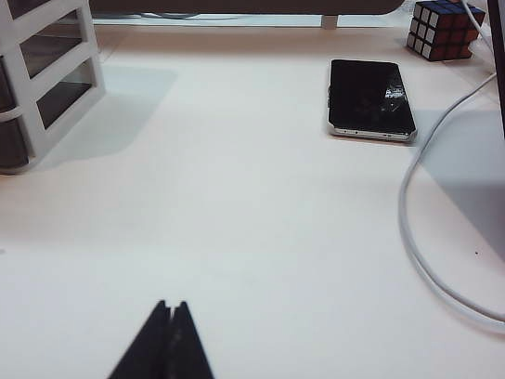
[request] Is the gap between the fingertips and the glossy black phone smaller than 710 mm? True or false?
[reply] true
